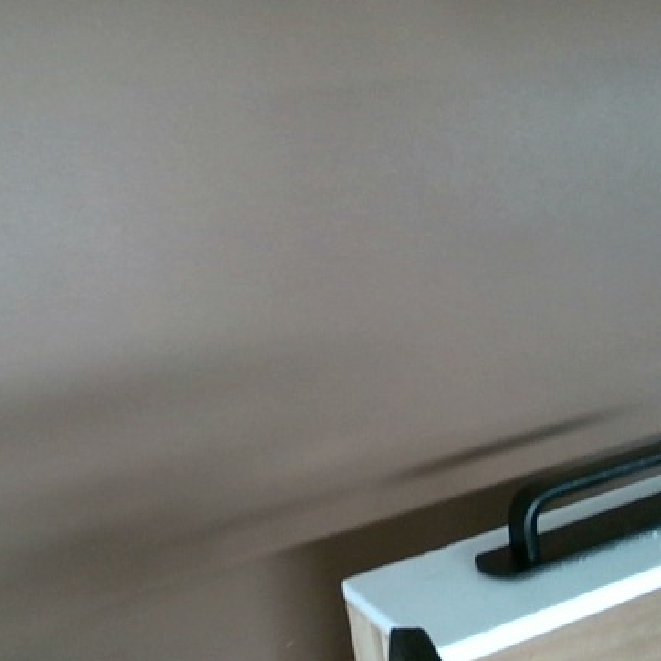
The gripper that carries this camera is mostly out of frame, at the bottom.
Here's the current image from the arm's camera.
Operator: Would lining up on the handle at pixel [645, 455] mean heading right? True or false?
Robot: true
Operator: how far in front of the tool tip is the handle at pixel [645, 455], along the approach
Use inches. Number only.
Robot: 7.3
